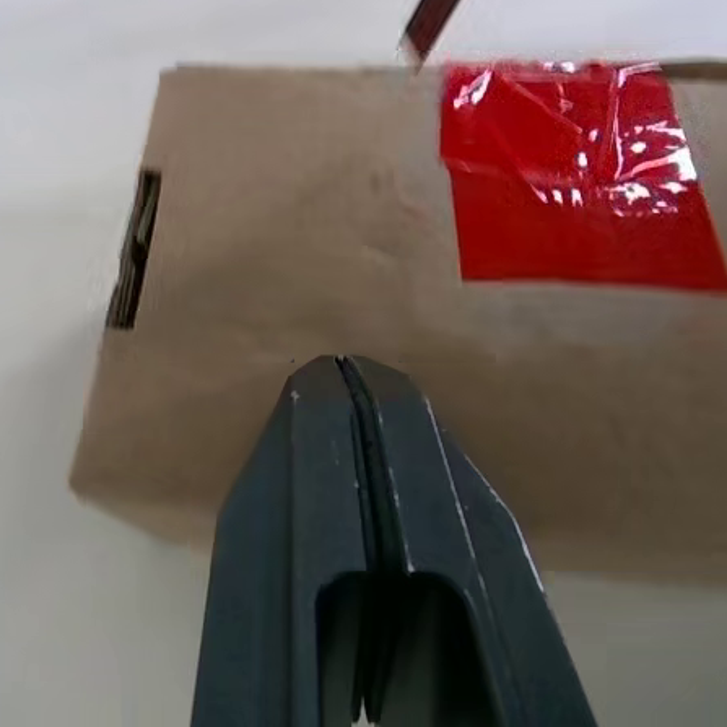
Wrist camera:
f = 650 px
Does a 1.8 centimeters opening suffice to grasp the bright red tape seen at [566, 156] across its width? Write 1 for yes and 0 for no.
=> 0
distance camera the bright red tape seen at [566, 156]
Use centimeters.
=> approx. 11.3 centimeters
